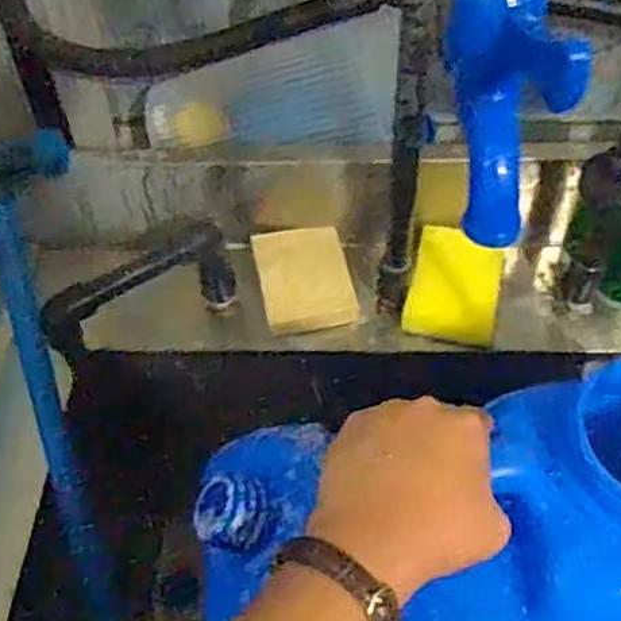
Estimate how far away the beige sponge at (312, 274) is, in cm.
64.7
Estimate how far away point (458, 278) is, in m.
0.622
